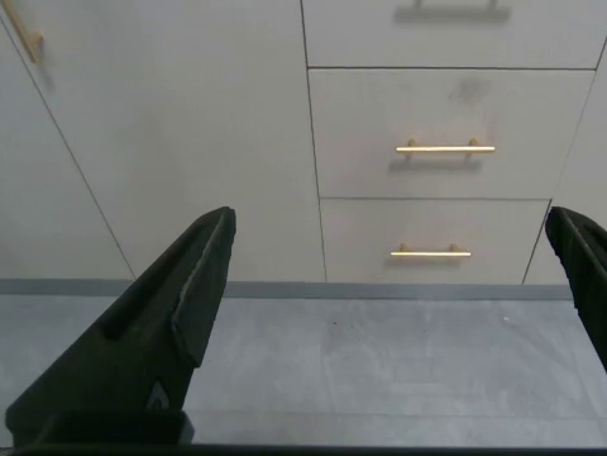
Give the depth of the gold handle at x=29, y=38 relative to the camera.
Roughly 57.5 centimetres from the viewpoint.
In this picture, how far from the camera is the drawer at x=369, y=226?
I'd estimate 77.8 centimetres.
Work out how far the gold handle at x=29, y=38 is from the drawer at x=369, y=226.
About 57.7 centimetres.
